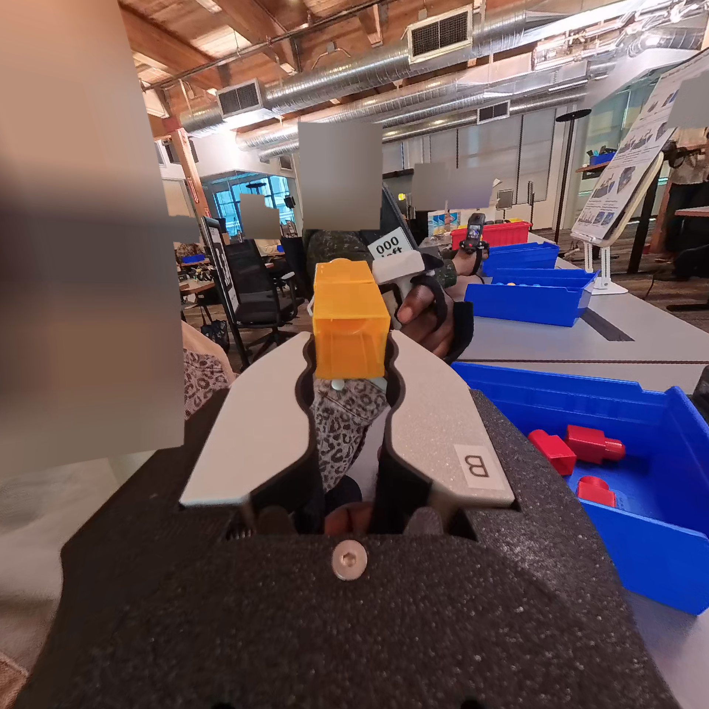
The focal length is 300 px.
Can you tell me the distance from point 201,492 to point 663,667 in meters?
0.36

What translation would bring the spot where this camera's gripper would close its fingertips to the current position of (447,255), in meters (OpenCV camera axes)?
(0.446, -0.468, 1.284)

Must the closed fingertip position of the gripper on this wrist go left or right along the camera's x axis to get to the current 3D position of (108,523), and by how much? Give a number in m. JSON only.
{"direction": "left", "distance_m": 0.046}

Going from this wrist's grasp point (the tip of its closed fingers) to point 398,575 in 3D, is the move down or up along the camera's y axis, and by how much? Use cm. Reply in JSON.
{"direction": "down", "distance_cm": 4.4}

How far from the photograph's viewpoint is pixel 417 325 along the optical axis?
0.23 meters

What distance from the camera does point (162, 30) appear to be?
3.65m

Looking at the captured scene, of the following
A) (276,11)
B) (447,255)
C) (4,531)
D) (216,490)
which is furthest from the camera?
(276,11)

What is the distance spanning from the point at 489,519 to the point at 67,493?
331mm

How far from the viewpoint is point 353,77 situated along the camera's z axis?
3862 mm

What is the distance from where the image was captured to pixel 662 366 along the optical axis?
21.61 inches

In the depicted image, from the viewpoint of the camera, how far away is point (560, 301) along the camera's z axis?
0.73m

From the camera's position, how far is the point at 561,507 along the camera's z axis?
0.205ft

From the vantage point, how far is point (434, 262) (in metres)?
0.23

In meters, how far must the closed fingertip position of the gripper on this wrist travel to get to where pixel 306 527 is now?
0.26

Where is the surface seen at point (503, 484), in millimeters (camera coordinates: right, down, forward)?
(33, 29, 67)

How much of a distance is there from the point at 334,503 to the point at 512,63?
6998mm

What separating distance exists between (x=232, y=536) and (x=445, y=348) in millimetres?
235

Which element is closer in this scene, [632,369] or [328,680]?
[328,680]

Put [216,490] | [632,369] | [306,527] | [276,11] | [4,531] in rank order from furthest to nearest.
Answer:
[276,11] → [632,369] → [306,527] → [4,531] → [216,490]

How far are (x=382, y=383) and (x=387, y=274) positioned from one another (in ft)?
0.51

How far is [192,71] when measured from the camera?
372.2 centimetres

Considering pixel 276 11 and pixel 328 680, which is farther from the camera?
pixel 276 11

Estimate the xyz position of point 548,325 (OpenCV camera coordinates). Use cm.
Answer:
(51.0, -7.7, 78.1)

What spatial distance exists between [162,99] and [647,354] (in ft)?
22.32

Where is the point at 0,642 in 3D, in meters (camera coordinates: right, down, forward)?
(-0.231, 0.188, 0.194)

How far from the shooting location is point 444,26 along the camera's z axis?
3.26m

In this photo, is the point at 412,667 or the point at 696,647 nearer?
the point at 412,667
